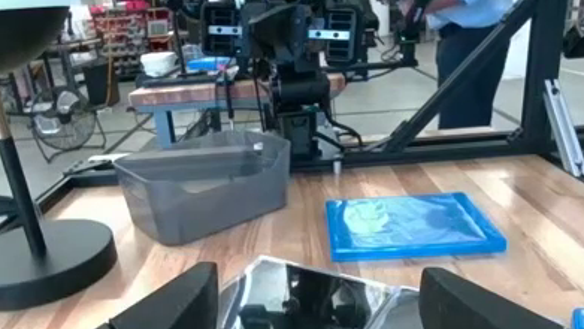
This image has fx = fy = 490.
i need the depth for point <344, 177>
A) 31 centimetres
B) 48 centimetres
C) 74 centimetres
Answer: C
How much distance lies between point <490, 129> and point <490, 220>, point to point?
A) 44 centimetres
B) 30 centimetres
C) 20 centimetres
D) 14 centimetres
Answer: B
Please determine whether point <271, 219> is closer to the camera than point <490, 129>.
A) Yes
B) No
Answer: A
